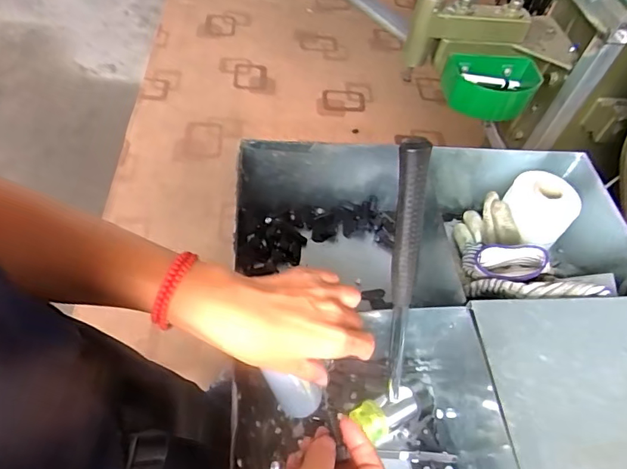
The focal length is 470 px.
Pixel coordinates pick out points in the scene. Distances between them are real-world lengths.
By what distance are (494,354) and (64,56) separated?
208.5 cm

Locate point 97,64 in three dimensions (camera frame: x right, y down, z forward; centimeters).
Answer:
(-88.8, -69.9, 193.7)

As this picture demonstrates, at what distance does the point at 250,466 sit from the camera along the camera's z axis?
0.40 meters

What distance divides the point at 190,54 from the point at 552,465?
6.679 feet

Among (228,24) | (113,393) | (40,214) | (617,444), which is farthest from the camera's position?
(228,24)

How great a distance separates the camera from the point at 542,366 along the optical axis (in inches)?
14.49

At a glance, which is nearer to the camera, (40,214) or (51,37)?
(40,214)

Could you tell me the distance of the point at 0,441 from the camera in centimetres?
16.9

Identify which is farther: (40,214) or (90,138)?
(90,138)

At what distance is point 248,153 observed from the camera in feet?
1.70

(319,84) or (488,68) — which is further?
(319,84)

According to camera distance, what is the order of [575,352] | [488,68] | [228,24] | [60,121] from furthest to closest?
[228,24] > [60,121] > [488,68] > [575,352]

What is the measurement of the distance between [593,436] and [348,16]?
226.1 centimetres

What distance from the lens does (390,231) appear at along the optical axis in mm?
589

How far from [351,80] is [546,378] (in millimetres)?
1837

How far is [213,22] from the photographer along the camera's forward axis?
84.75 inches

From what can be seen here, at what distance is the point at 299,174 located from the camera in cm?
54.8

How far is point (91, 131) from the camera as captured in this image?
1.76 meters

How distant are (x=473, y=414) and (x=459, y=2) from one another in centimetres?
55.2

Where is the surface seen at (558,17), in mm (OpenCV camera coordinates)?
(387, -343, 745)

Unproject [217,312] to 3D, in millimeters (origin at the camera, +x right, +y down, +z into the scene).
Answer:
(-61, 50, 298)

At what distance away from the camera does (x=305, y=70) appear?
203.7cm

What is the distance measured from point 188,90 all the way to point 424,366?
171.6cm
